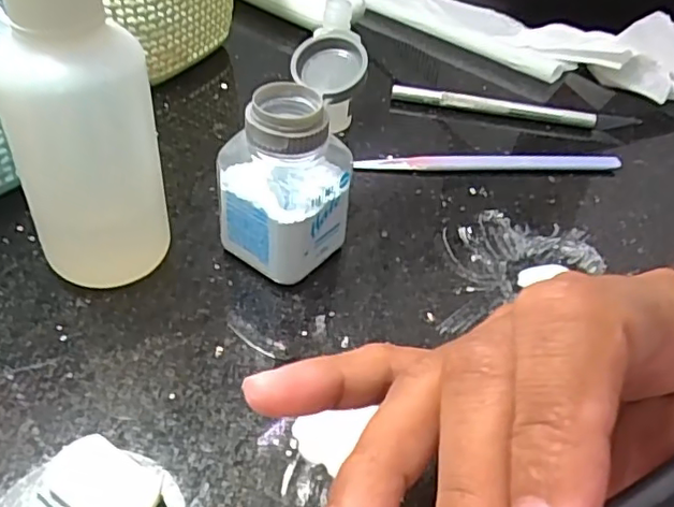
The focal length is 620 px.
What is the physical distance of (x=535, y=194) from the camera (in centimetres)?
30.7

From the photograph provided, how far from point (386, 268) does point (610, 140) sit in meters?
0.178

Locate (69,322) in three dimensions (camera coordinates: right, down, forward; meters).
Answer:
(-0.097, 0.025, 0.226)

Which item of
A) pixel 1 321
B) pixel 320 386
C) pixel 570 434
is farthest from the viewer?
pixel 1 321

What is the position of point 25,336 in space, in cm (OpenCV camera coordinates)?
(-11.0, 2.9, 22.0)

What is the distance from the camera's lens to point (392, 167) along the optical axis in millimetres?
312

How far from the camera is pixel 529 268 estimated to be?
26.8 centimetres

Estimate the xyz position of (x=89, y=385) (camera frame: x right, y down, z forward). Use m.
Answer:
(-0.083, 0.044, 0.209)

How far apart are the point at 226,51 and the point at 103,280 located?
0.720 feet

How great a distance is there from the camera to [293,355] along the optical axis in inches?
8.91

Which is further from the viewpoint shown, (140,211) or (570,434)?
(140,211)

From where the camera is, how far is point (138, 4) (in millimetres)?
303

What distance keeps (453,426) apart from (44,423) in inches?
5.52

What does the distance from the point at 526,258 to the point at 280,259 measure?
4.37 inches

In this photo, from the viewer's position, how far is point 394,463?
124mm

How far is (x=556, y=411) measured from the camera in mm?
106

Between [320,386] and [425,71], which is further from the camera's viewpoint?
[425,71]

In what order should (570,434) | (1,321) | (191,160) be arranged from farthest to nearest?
(191,160) → (1,321) → (570,434)

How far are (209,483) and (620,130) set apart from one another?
0.986 ft

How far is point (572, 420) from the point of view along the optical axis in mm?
104

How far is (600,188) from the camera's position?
0.317 metres

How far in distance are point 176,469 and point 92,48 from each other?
0.127 meters

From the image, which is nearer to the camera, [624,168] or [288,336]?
[288,336]
